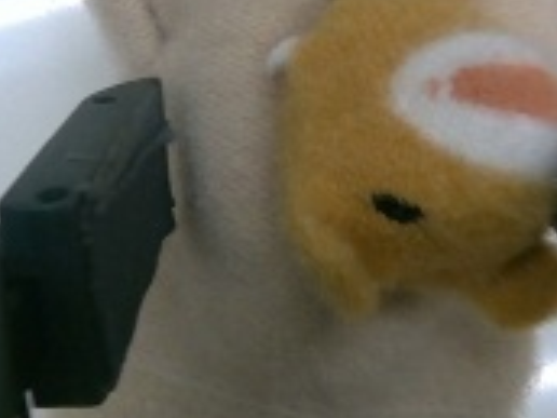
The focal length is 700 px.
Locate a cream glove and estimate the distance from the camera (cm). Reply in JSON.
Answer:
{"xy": [225, 79], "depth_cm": 9.7}

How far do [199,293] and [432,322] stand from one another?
32mm

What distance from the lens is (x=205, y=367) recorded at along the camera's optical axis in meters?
0.098

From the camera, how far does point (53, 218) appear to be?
0.071 metres

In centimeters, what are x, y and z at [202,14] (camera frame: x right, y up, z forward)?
(-1.1, 2.8, 10.1)

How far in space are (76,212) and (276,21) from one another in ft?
0.139

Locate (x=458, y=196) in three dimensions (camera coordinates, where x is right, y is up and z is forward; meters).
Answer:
(0.021, 0.002, 0.081)

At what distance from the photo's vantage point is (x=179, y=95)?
0.330 feet

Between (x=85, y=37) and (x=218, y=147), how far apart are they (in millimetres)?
59

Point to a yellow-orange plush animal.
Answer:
(429, 157)

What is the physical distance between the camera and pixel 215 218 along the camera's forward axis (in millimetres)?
97

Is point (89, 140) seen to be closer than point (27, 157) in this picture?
Yes

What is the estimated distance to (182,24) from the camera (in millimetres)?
103

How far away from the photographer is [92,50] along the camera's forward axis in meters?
0.140

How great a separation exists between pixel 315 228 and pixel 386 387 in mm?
25

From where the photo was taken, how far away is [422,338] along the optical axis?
0.094 metres

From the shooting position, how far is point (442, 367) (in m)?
0.095
